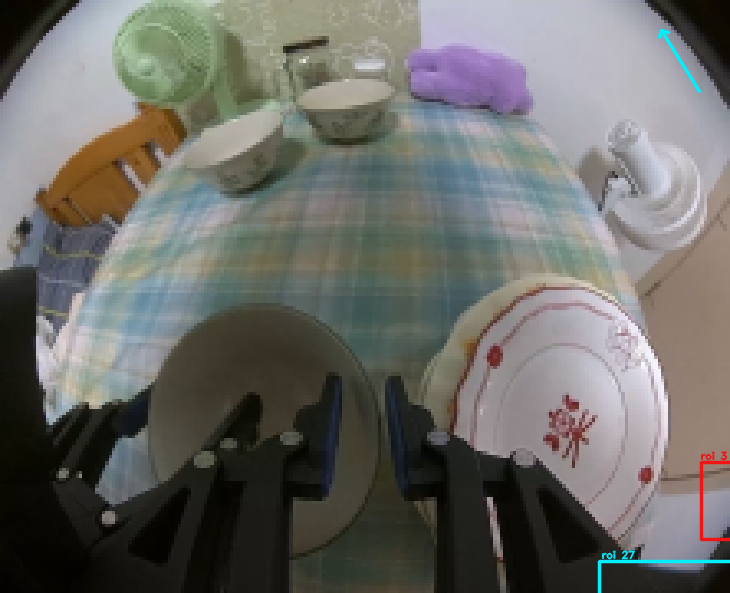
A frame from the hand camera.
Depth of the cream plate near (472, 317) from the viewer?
15.7 cm
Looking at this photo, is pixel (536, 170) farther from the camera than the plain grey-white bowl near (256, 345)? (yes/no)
yes
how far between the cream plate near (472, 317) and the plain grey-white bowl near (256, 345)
12.4 cm
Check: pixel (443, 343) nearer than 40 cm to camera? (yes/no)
yes
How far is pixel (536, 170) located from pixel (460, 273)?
21.7 cm
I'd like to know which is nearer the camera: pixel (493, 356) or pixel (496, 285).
pixel (493, 356)
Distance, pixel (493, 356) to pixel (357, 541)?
14.5 cm
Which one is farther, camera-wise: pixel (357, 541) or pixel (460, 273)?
pixel (460, 273)
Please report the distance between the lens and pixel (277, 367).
14.8 cm
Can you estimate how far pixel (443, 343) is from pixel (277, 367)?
11.4 cm
